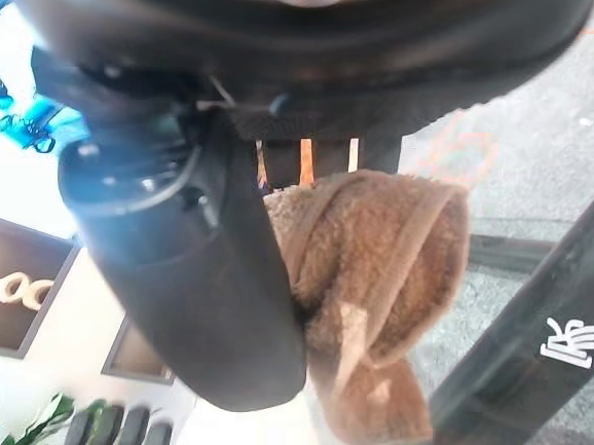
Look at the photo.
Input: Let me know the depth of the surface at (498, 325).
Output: 7.9 inches
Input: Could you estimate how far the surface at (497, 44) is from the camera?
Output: 1.9 inches
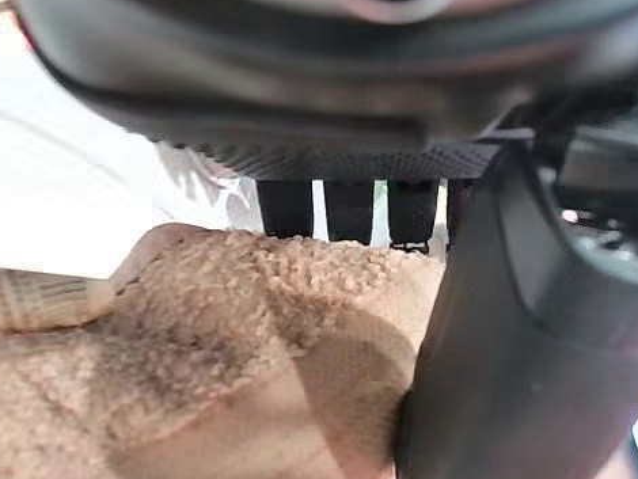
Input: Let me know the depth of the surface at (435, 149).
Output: 2.6 inches
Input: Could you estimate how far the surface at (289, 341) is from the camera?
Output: 3.0 inches
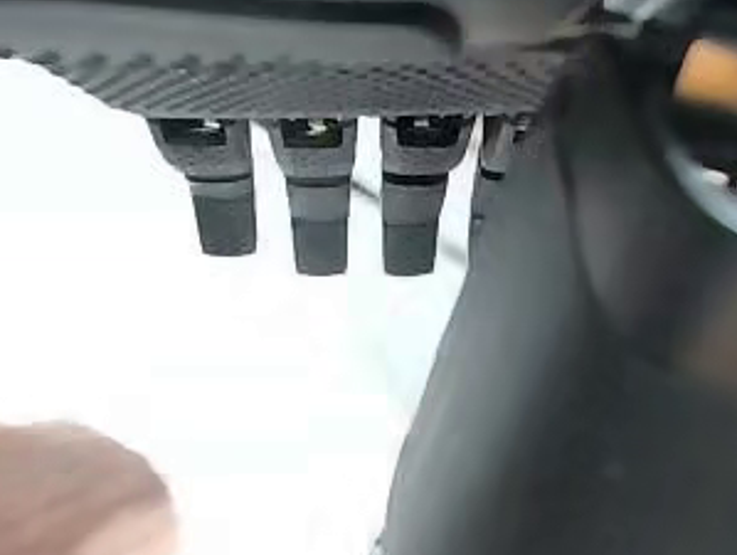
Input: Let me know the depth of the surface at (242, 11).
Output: 2.3 inches
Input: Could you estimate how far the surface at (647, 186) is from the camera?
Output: 2.1 inches
